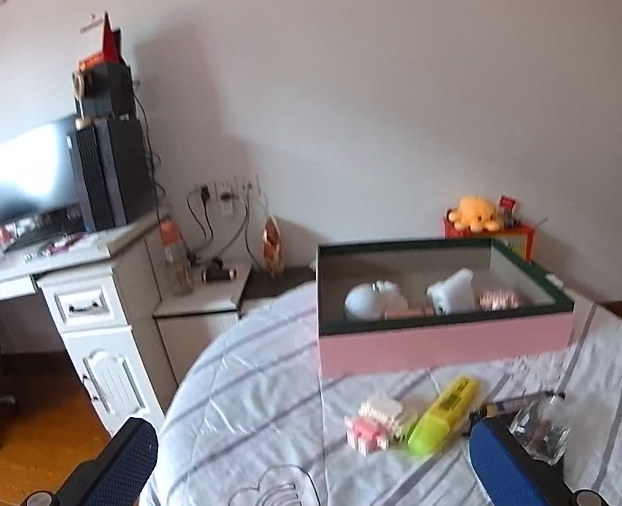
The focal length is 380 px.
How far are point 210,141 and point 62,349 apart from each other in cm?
136.4

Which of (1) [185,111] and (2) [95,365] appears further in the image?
(1) [185,111]

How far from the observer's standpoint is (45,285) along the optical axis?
3.126 feet

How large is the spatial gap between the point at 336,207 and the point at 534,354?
3.835 ft

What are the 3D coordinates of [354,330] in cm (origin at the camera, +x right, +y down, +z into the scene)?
(4.0, 7.1, 34.0)

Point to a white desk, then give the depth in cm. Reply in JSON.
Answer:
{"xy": [73, 281], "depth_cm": 95.4}

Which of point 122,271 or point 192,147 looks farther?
point 192,147

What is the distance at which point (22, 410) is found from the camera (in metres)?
1.289

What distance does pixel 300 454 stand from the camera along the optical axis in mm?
257

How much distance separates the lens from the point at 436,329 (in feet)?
1.105

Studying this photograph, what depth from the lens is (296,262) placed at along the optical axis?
1.532 meters

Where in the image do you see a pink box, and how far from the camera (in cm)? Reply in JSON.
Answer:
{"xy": [442, 337], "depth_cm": 33.9}

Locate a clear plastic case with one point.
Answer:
(540, 429)

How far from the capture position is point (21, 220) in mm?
1387

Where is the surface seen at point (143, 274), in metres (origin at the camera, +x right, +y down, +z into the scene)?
(-0.545, 0.056, 1.145)

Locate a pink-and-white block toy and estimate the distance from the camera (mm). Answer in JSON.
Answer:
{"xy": [377, 426], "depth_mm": 258}

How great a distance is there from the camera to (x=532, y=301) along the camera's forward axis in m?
0.421

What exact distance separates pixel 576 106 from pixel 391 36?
898mm

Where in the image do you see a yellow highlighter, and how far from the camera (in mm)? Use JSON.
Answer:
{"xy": [442, 413], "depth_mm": 268}

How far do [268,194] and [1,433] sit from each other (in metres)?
1.624

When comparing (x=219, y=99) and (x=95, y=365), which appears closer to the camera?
(x=95, y=365)

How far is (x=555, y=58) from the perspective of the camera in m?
1.264
